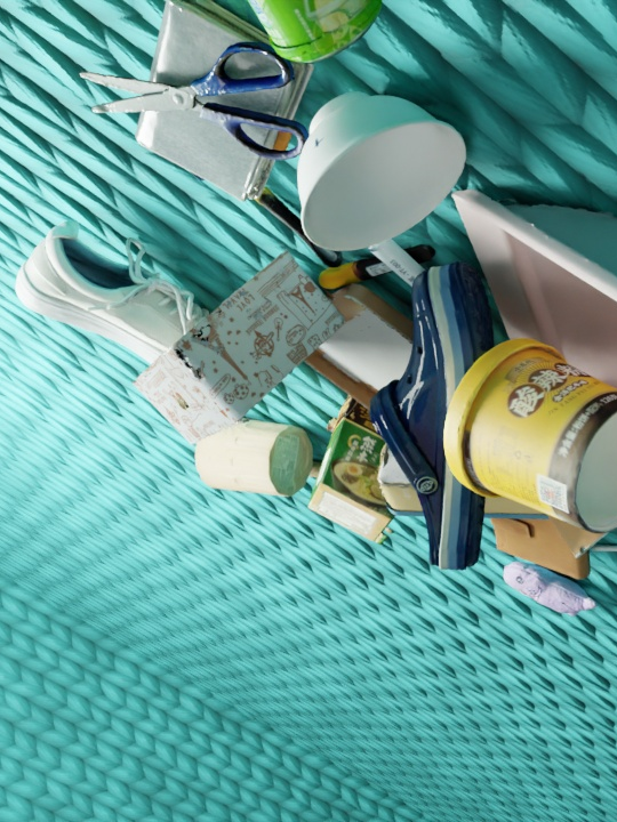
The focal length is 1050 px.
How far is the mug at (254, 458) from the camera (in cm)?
118.7
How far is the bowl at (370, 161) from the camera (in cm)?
68.4
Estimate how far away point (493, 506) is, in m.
0.91
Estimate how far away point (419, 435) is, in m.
0.76
